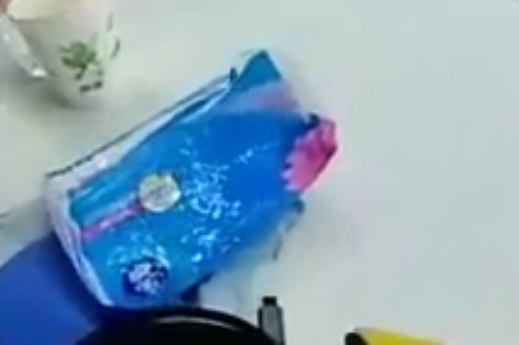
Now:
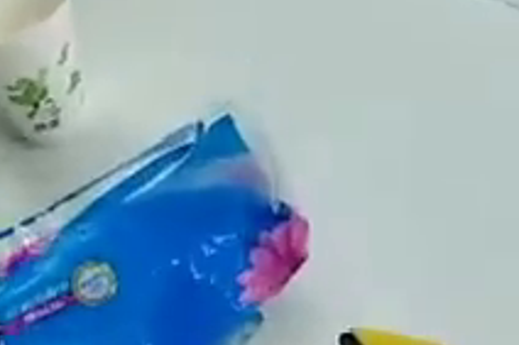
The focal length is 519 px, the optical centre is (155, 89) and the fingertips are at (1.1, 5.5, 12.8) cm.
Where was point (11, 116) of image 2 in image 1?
[58, 81]
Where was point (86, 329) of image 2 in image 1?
[153, 232]
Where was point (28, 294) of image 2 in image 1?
[102, 202]
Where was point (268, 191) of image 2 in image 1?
[300, 108]
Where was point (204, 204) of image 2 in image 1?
[246, 122]
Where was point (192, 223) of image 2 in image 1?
[237, 138]
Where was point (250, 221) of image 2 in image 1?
[285, 134]
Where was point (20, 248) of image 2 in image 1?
[88, 172]
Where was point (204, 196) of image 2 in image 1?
[246, 117]
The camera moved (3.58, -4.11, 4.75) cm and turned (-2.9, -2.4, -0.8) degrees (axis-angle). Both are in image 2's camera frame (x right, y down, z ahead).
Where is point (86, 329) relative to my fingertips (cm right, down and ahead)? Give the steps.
Match in image 1: (153, 232)
Lens distortion: too large to triangulate
Depth by eye ≈ 18.4 cm
Right of the camera ≈ -2.6 cm
Down from the camera ≈ 9.3 cm
From the fingertips = (right, down, depth) - fingertips = (-2.6, 9.3, 18.4) - (1.1, 5.5, 12.8) = (-3.7, 3.8, 5.6) cm
Is that point where the fingertips would close? no
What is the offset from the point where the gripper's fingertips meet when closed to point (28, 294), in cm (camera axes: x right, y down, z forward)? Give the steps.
Match in image 1: (102, 202)
Lens distortion: too large to triangulate
Depth by eye ≈ 18.7 cm
Right of the camera ≈ -5.0 cm
Down from the camera ≈ 8.0 cm
From the fingertips = (right, down, depth) - fingertips = (-5.0, 8.0, 18.7) - (1.1, 5.5, 12.8) = (-6.1, 2.5, 5.9) cm
Is that point where the fingertips would close? no
